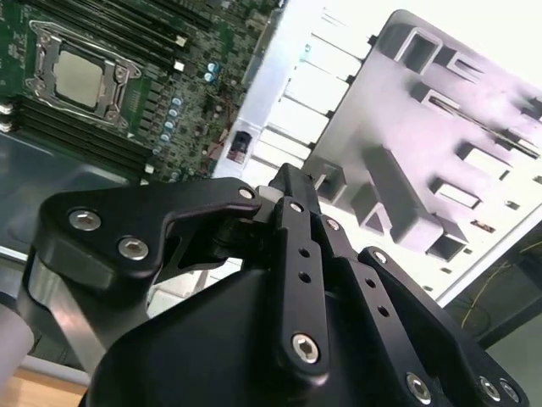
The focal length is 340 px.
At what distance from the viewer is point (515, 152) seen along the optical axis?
1.098 feet

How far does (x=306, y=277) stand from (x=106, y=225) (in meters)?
0.05

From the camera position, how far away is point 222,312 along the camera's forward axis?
0.241 ft

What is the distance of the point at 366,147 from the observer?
0.36 m

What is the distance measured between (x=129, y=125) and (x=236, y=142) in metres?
0.20

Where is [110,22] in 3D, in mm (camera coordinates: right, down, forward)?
(-141, -159, 295)

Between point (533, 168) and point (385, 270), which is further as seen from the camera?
point (533, 168)

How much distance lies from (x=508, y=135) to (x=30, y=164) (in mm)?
506

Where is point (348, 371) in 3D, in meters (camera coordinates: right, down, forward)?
(0.017, 0.037, 0.072)

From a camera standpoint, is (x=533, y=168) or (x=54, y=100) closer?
(x=54, y=100)

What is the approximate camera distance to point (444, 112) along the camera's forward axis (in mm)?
317

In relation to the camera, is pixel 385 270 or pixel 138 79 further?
pixel 138 79

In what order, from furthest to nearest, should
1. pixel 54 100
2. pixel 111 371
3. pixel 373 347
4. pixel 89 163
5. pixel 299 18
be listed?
1. pixel 89 163
2. pixel 54 100
3. pixel 299 18
4. pixel 373 347
5. pixel 111 371

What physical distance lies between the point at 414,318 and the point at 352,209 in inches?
12.20

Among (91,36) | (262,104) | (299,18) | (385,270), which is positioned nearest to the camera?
(385,270)

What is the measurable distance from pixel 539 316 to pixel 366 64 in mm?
1983

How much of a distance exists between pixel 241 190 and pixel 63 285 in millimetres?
63

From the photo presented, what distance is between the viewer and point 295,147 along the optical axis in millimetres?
374

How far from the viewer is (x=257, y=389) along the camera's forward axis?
2.41 inches

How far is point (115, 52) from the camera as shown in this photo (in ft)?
1.01

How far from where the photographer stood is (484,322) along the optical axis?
176.5cm

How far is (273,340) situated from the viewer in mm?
64

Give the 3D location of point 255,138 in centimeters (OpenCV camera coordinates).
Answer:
(-0.8, -3.5, 19.1)
